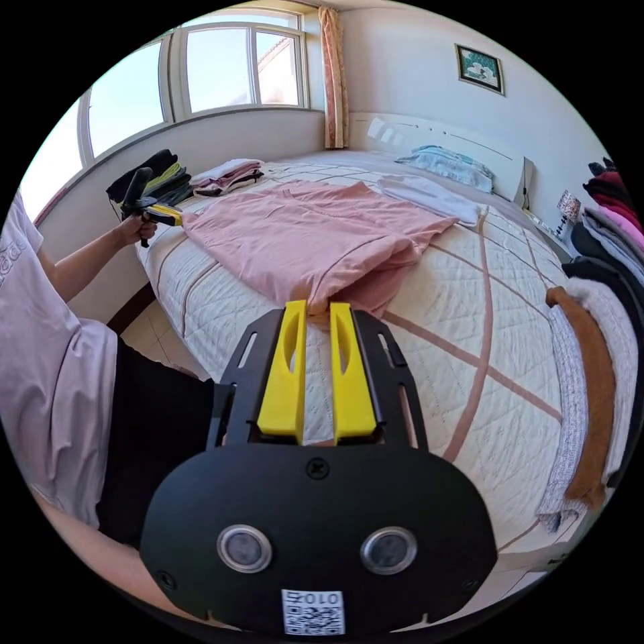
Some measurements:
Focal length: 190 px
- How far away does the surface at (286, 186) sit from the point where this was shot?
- Roughly 437 mm
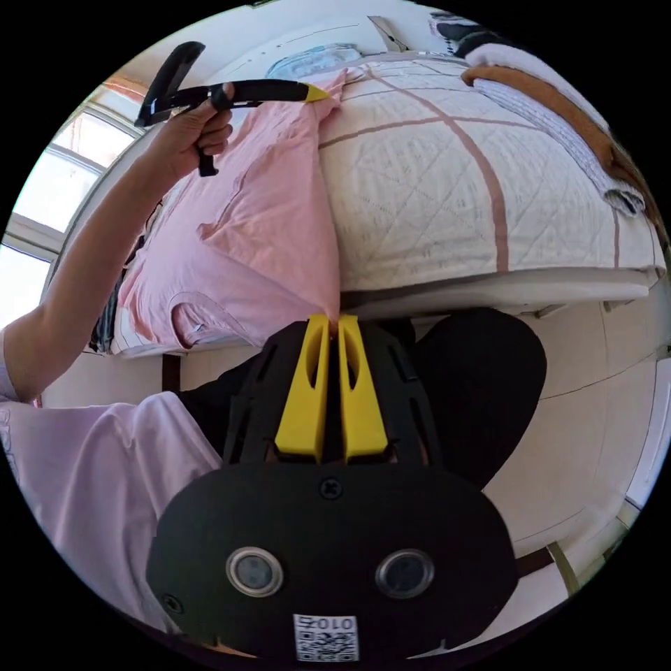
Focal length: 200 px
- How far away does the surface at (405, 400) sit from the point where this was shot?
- Roughly 72 mm
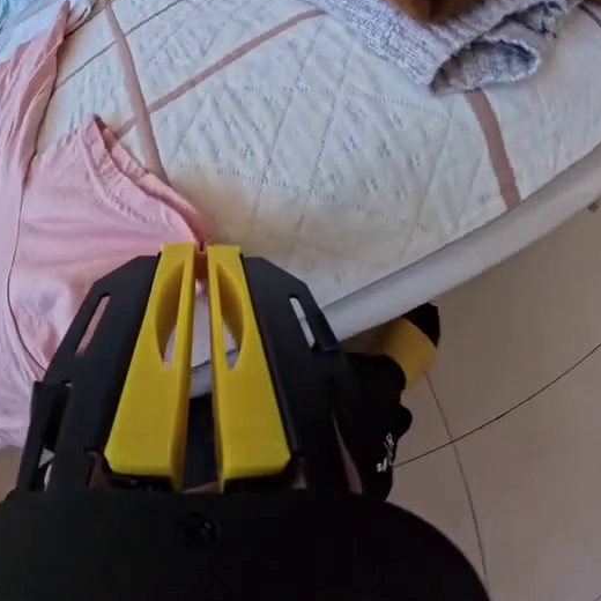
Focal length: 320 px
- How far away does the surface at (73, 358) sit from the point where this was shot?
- Roughly 64 mm
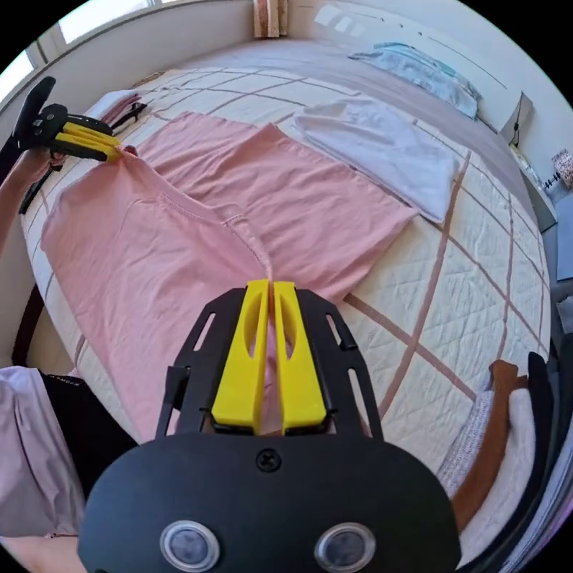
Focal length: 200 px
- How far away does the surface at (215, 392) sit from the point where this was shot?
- Roughly 61 mm
